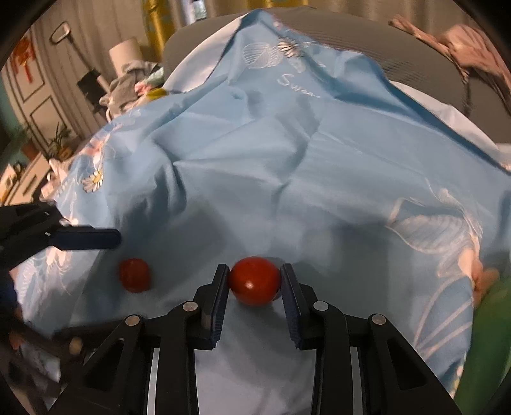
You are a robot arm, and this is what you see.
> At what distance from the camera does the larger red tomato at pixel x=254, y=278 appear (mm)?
107 mm
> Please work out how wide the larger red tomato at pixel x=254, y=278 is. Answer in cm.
3.0 cm
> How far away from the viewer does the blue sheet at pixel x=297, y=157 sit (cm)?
17.0 cm
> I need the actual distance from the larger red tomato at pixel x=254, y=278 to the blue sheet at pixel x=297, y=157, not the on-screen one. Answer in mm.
116 mm
